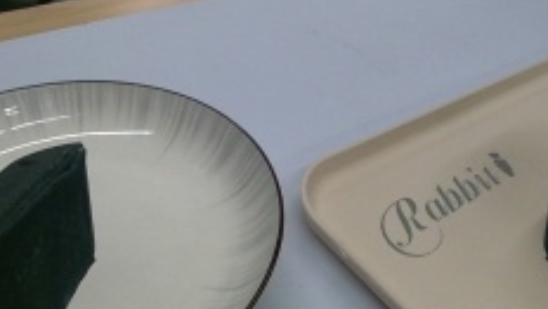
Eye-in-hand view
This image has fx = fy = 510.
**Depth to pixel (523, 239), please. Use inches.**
9.5 in from the camera.

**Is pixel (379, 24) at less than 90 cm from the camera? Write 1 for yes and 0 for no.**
1

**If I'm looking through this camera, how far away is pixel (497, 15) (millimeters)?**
Approximately 447 mm.

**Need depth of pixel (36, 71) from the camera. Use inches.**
It's roughly 12.6 in from the lens.

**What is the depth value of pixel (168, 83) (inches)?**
That's 12.7 in.

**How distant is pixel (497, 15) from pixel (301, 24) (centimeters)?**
Straight line: 18.1 cm.

